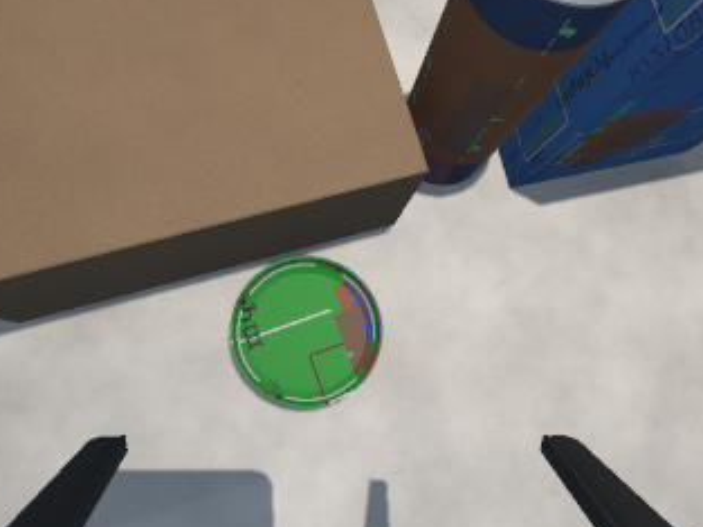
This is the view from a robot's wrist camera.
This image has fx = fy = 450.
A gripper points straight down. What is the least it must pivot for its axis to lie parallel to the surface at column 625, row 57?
0 deg.
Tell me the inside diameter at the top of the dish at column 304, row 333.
7.4 cm.
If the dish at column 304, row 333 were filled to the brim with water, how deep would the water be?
0.9 cm.
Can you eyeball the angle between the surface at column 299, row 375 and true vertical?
90 deg.
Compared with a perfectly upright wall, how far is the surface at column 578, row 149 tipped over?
0 deg.
